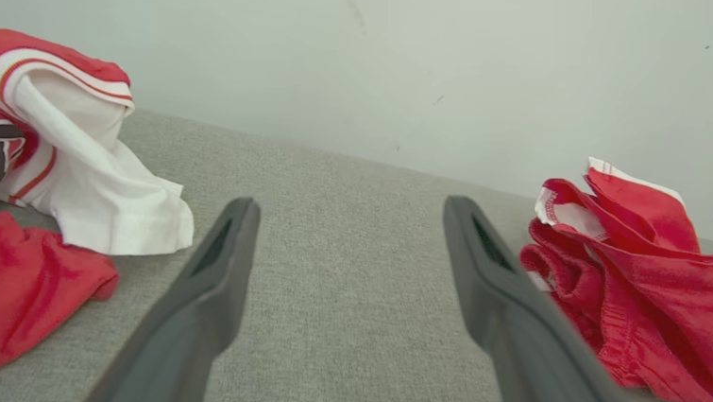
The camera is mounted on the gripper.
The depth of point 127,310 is 205 mm.
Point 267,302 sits 235 mm from the camera.
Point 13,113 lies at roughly 195 mm from the camera.
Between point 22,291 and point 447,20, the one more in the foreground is point 22,291.
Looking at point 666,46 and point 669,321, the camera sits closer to point 669,321.
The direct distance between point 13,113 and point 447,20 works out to 564 mm.
